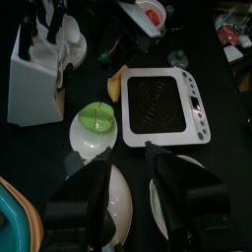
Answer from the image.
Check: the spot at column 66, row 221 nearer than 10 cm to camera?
Yes
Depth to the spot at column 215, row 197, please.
7.1 cm or so.
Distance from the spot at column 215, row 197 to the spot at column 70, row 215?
roughly 6.7 cm
